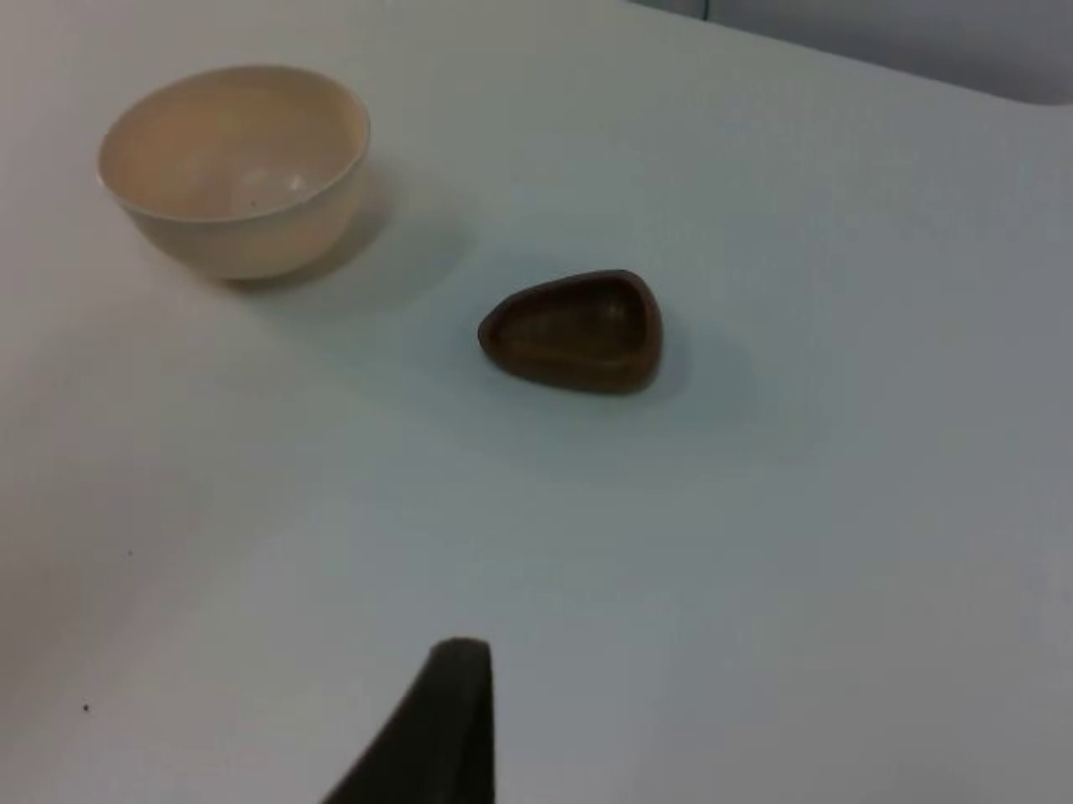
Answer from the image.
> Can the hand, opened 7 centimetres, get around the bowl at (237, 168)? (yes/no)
no
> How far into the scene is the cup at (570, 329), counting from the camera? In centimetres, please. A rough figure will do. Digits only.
54
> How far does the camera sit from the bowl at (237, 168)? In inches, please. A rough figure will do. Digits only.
25
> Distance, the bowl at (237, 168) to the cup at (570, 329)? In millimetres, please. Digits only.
246
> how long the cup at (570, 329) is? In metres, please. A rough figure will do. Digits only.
0.09
